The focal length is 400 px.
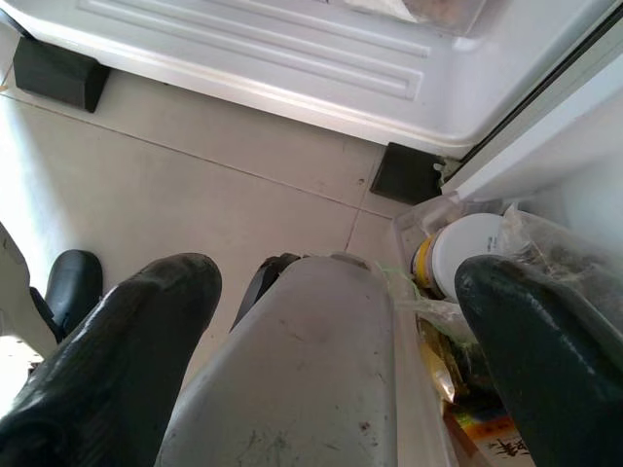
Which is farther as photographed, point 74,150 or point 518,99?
point 74,150

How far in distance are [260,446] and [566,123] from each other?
0.799ft

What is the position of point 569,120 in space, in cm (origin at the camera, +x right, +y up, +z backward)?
(15.1, 6.4, -22.9)

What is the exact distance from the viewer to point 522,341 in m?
0.08

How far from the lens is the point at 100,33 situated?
47.4 centimetres

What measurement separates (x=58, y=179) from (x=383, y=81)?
18.27 inches

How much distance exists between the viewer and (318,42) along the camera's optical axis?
1.455 feet

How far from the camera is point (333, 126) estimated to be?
497mm

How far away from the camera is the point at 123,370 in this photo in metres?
0.06

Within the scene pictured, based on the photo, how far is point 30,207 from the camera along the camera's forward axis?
0.56 metres

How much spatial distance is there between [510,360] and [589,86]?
199mm

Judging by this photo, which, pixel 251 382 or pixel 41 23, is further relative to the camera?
pixel 41 23

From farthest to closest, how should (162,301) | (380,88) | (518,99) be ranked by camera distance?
(380,88) > (518,99) > (162,301)

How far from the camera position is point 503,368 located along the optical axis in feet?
0.27

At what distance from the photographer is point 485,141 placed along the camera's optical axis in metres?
0.39

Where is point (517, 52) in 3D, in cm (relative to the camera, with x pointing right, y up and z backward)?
(17.1, 14.9, -32.8)

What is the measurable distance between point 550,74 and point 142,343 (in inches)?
12.51

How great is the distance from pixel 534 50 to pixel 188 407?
33.0 centimetres

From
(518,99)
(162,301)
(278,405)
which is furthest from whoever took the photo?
(518,99)

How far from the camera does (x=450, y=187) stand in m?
0.43

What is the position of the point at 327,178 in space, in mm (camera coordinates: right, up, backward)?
(20, 68, -521)

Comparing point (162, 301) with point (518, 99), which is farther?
point (518, 99)

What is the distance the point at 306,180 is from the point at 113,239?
10.91 inches
